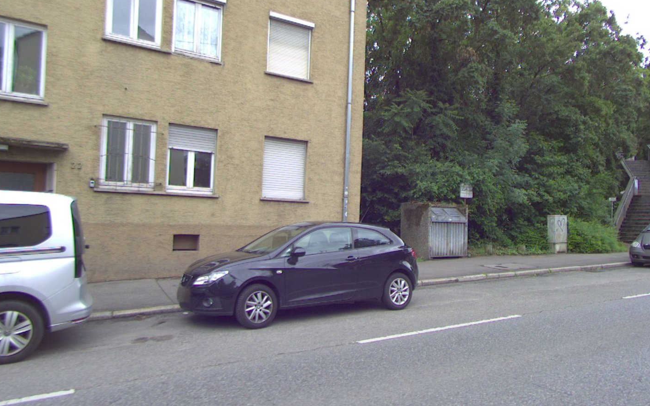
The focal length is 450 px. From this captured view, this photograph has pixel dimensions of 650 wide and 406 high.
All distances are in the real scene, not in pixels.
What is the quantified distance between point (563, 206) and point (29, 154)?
1740 cm

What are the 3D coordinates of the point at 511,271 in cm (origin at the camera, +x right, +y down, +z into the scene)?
(477, 168, 1166)

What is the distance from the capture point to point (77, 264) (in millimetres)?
5011

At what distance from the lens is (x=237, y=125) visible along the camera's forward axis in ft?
33.7

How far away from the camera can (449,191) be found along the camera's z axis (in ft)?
48.8

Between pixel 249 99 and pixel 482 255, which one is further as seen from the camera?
pixel 482 255

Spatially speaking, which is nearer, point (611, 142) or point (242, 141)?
point (242, 141)

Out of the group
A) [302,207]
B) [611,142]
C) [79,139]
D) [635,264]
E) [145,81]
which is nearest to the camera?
[79,139]

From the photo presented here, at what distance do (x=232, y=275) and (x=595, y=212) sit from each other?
22436 mm

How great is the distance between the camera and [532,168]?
709 inches

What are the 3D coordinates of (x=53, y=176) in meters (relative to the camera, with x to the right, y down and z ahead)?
(-5.07, -0.47, 8.40)

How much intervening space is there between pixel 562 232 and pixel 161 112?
14.7m

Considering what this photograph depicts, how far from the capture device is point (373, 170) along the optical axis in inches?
629

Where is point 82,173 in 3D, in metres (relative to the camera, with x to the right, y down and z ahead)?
(-4.66, -0.56, 8.66)

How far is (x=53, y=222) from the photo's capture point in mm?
5036

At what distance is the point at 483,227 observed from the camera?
16.7 meters

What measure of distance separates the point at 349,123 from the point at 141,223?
564 centimetres

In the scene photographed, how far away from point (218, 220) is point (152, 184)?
1584 mm

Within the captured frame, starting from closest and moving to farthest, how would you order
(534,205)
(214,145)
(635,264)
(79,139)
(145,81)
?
1. (79,139)
2. (145,81)
3. (214,145)
4. (635,264)
5. (534,205)

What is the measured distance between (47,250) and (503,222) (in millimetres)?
16016

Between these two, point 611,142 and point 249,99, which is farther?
point 611,142

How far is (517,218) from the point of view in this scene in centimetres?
1720

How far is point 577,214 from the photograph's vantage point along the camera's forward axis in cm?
1888
